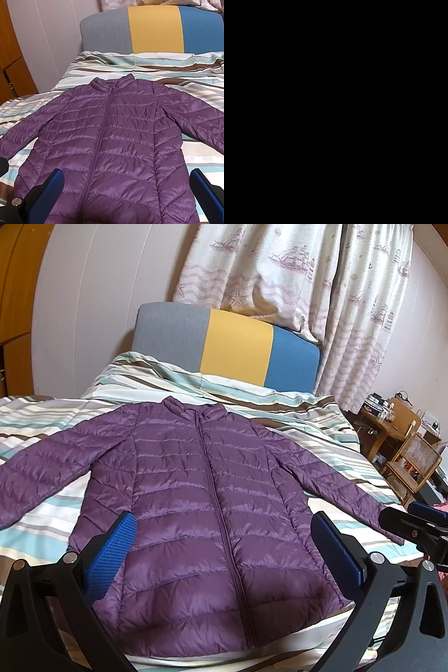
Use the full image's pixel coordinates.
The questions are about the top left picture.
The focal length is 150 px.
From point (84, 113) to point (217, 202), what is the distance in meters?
0.478

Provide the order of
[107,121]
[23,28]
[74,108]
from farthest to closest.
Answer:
[23,28]
[74,108]
[107,121]

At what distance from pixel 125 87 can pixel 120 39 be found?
62.6 centimetres

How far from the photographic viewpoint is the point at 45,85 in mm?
1816

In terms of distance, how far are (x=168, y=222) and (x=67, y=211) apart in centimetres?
20.1

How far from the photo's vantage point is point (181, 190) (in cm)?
25.9

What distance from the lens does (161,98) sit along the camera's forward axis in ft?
1.614

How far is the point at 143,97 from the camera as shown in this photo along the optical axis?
1.712ft

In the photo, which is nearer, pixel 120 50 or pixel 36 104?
pixel 36 104

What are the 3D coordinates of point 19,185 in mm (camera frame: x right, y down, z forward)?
(-246, 179, 304)

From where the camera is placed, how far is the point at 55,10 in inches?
46.93

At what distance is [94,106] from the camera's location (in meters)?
0.536

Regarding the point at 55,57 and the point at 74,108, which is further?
the point at 55,57

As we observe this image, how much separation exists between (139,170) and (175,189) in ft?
0.300

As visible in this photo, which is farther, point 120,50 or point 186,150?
point 120,50

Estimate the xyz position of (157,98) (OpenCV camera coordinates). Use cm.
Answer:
(15.5, -5.0, 50.0)

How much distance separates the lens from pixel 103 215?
0.774ft

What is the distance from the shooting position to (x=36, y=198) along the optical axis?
0.232 ft

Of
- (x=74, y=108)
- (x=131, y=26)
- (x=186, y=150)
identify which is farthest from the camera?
(x=131, y=26)

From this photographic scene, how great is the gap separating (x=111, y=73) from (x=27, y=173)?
2.087ft

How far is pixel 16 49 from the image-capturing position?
144.5 centimetres

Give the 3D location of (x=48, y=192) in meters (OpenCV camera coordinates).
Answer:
(-0.044, 0.052, 0.085)

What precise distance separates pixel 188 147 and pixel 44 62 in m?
1.751
